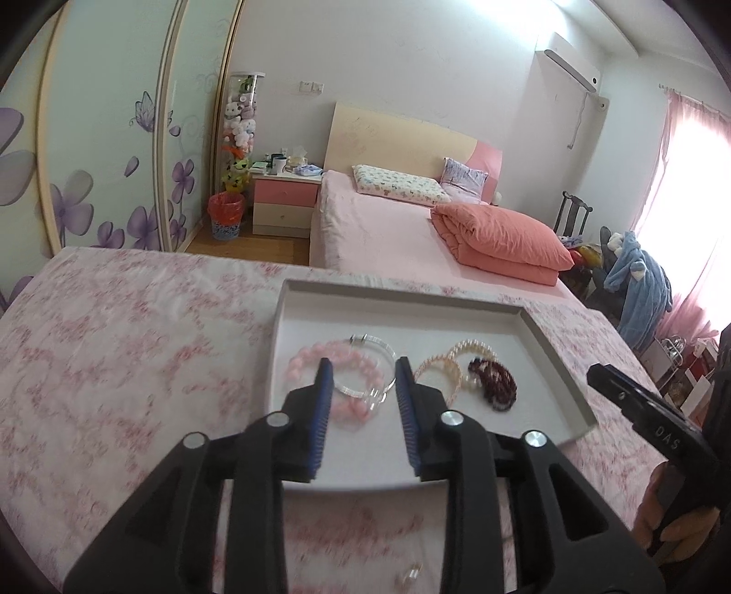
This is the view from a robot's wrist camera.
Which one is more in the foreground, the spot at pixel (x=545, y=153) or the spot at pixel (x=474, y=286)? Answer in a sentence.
The nearer to the camera, of the spot at pixel (x=545, y=153) and the spot at pixel (x=474, y=286), is the spot at pixel (x=474, y=286).
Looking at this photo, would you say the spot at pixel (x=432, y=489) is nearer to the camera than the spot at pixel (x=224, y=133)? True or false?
True
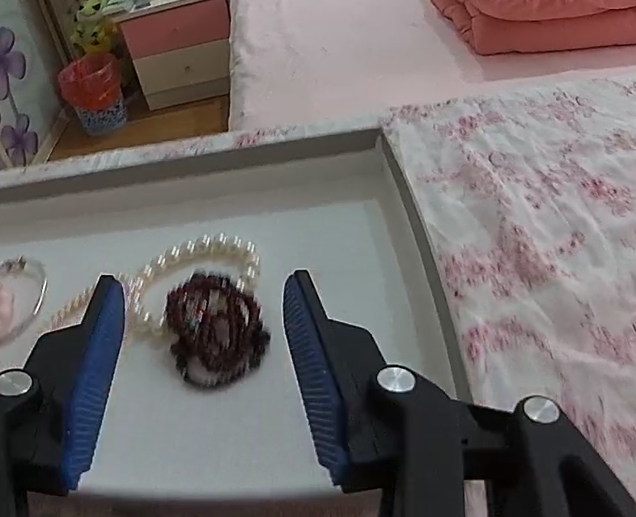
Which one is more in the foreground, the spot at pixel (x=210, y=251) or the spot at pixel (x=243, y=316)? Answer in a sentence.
The nearer to the camera, of the spot at pixel (x=210, y=251) and the spot at pixel (x=243, y=316), is the spot at pixel (x=243, y=316).
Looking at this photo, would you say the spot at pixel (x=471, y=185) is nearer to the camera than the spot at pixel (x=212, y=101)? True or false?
True
